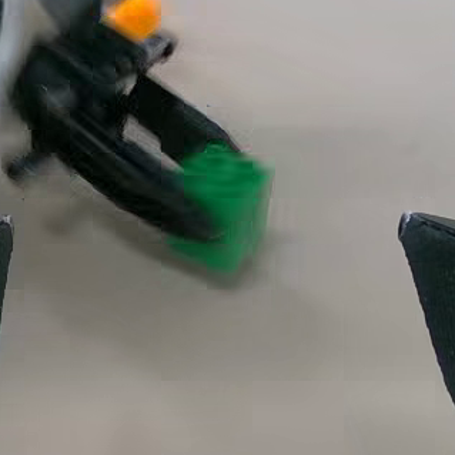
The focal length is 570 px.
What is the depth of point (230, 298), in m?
0.234
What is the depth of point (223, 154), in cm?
24.6
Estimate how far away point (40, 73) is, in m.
0.233
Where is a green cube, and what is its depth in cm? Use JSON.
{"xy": [223, 179], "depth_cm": 23.2}
